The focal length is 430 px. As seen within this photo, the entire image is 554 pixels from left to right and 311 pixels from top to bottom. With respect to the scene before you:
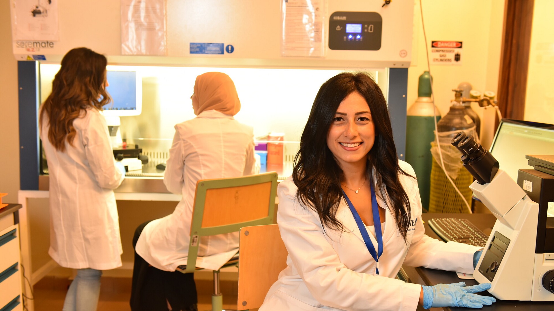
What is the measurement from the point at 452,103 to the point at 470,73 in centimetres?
39

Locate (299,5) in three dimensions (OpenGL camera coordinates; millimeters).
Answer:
(111, 757, -2178)

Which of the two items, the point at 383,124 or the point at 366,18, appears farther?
the point at 366,18

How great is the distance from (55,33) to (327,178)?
179cm

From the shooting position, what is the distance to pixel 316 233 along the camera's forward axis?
3.75 feet

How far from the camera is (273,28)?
221 cm

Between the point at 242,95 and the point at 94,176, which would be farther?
the point at 242,95

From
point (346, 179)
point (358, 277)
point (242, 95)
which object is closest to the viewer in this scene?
point (358, 277)

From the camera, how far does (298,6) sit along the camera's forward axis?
2.18 m

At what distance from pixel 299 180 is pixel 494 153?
858 millimetres

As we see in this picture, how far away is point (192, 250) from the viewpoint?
177 centimetres

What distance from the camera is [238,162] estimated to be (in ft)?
6.63

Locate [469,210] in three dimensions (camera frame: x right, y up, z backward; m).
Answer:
(1.13, -0.32, -2.53)

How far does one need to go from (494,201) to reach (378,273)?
35 centimetres

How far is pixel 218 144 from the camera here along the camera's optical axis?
197 cm

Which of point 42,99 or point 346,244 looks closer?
point 346,244

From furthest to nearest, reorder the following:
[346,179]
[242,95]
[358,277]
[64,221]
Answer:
[242,95], [64,221], [346,179], [358,277]

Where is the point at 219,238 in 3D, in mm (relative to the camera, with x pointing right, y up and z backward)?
(-254, -365, -1901)

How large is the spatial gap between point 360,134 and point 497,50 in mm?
2059

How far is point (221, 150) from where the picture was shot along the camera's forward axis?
1971mm

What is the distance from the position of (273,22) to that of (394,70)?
67 centimetres

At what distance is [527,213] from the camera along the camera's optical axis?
1.01m

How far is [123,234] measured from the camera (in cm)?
302
